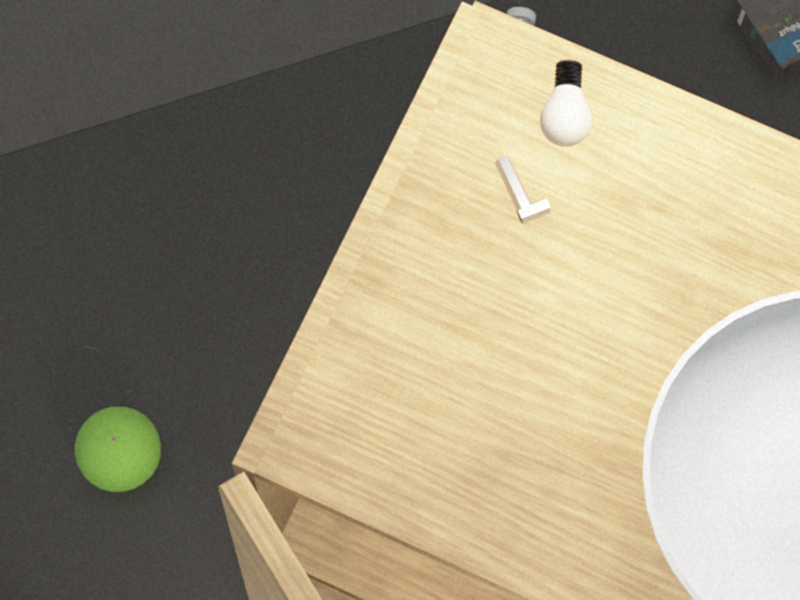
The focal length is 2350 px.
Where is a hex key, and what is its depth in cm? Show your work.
Position in the image: (520, 193)
Edge pixels: (510, 158), (536, 218)
Size in the image = sqrt((536 - 510)^2 + (218 - 158)^2) = 65 px
Actual size: about 3.4 cm
Depth = focal length * actual size / size in the image = 2350 * 3.4 / 65 = 122.9 cm
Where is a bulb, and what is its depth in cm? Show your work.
Position in the image: (566, 107)
Edge pixels: (566, 60), (566, 146)
Size in the image = 146 - 60 = 86 px
Actual size: about 4.4 cm
Depth = focal length * actual size / size in the image = 2350 * 4.4 / 86 = 120.2 cm
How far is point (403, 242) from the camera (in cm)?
115.1
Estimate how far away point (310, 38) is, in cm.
289.2
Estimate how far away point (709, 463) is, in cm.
111.2
